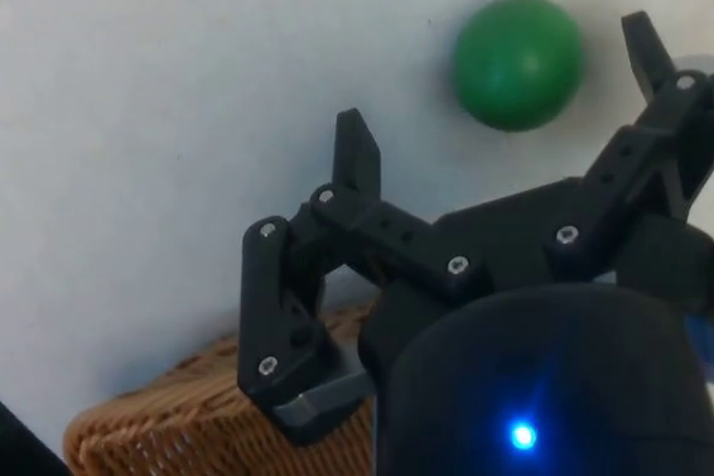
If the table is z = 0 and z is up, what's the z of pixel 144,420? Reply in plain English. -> Its height is 6.1 cm.
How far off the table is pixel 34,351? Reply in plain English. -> It's 0.0 cm up.
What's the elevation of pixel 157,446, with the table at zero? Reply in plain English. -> Its height is 3.4 cm.
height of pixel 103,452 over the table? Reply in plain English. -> It's 5.3 cm up.
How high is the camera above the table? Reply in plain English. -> It's 25.1 cm up.
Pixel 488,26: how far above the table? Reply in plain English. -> It's 2.8 cm up.
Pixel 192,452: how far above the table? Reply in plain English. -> It's 2.7 cm up.
